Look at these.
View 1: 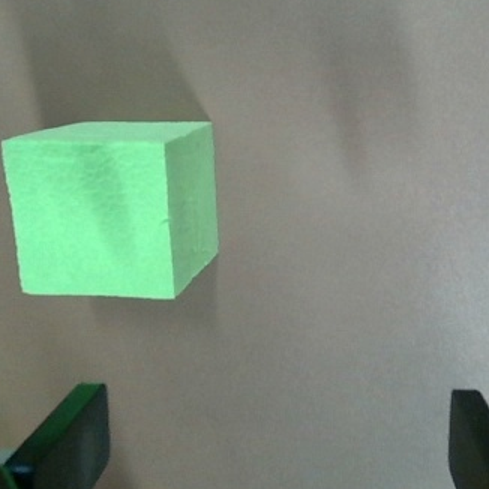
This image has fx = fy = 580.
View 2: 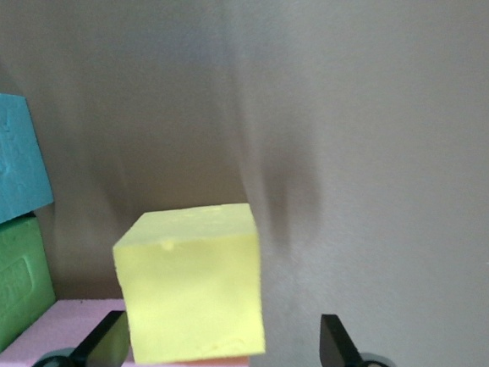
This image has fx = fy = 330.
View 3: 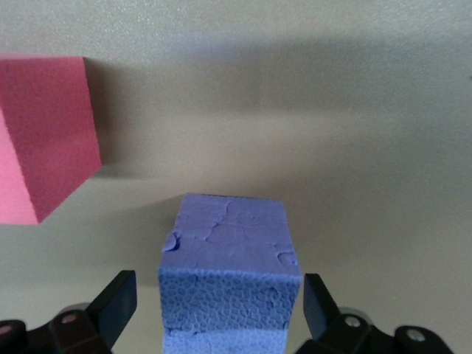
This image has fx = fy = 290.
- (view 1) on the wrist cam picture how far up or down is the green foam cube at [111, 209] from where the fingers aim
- Up by 5.5 centimetres
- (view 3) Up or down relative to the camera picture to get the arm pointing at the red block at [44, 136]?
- Up
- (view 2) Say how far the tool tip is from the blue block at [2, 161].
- 13.8 centimetres
